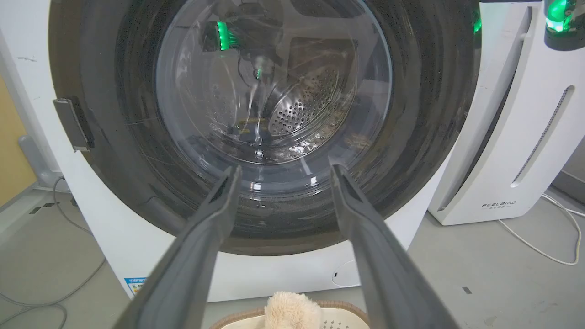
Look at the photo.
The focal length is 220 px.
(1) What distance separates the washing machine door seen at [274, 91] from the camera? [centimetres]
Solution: around 32.4 cm
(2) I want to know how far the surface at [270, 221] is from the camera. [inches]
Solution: around 14.2 in
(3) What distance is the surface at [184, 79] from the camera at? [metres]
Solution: around 0.284 m
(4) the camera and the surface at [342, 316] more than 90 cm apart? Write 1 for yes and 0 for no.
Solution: 0
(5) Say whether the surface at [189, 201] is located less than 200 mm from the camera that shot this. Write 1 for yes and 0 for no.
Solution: 0
